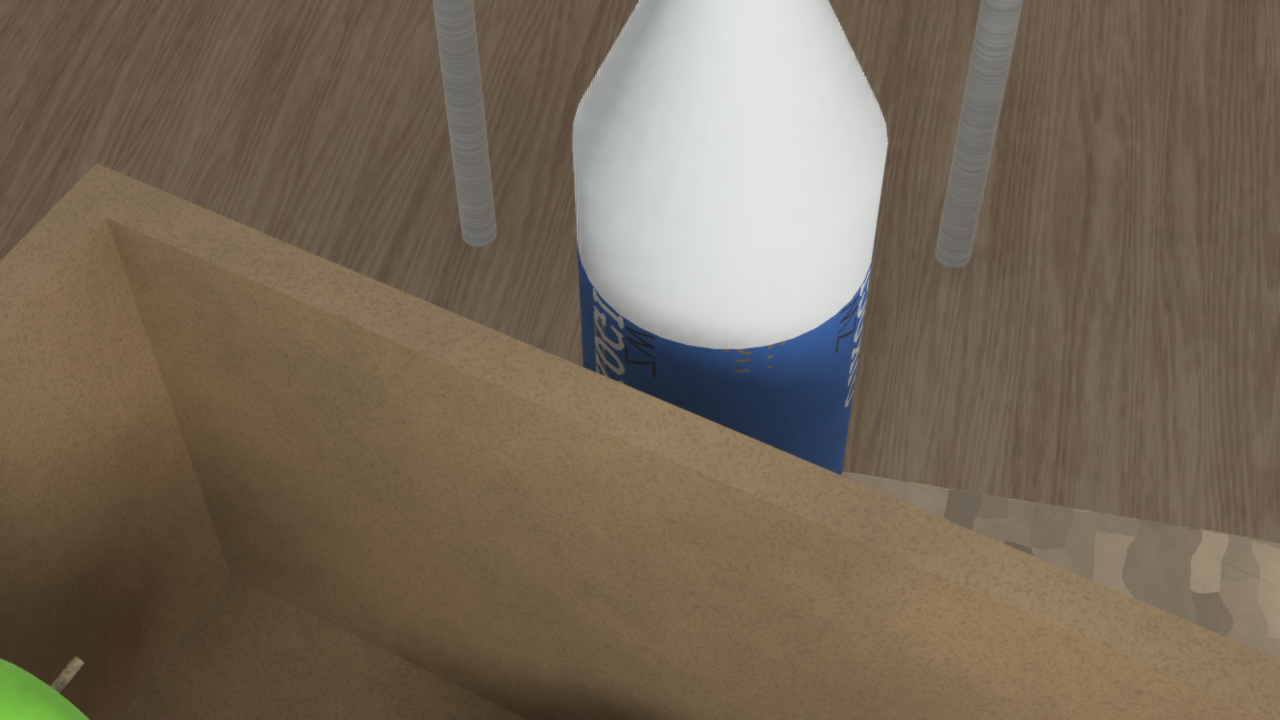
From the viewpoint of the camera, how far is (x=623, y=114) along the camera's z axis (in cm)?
41.7

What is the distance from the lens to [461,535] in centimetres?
48.0

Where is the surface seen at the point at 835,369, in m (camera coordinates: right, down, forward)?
(0.051, 0.002, 0.475)

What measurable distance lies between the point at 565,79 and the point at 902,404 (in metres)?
0.44

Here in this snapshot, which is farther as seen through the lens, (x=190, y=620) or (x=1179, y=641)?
(x=190, y=620)

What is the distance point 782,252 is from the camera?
0.42m

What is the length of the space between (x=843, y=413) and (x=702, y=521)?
98mm

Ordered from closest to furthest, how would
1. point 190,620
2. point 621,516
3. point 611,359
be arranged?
1. point 621,516
2. point 611,359
3. point 190,620

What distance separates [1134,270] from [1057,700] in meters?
1.11

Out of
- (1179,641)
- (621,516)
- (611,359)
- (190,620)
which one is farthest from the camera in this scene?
(190,620)

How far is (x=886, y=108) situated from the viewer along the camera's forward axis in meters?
1.57

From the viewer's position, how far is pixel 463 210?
144.2 centimetres

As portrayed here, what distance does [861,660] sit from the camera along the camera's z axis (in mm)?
426

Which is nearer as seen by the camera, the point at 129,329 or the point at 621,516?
the point at 621,516

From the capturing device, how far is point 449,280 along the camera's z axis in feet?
4.76

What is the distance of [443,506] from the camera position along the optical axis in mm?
473

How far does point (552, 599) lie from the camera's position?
18.94 inches

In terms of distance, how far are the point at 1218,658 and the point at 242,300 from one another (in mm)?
238

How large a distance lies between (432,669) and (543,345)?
0.86 m

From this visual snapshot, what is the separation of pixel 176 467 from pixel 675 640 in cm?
15.9

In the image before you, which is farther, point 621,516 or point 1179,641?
point 621,516

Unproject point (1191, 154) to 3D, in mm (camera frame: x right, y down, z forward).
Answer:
(460, -171, 1530)

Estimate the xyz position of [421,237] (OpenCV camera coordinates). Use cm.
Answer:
(-17.6, -9.9, 147.8)
